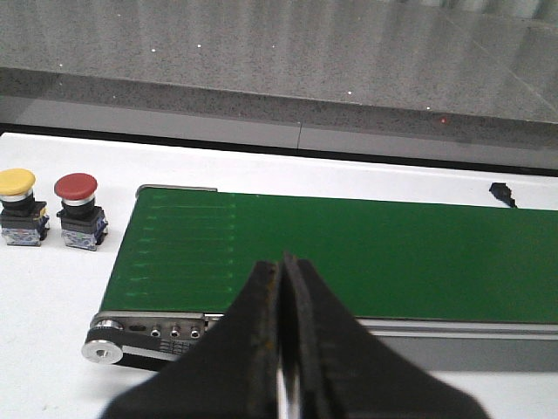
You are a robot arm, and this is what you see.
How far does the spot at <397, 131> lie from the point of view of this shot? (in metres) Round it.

0.62 metres

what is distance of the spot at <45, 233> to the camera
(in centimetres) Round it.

45 centimetres

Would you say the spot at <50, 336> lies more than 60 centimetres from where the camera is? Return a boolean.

False

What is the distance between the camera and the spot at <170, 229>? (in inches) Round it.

15 inches

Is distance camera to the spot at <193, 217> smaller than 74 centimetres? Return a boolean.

True

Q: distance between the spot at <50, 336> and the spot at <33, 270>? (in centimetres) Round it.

8 centimetres

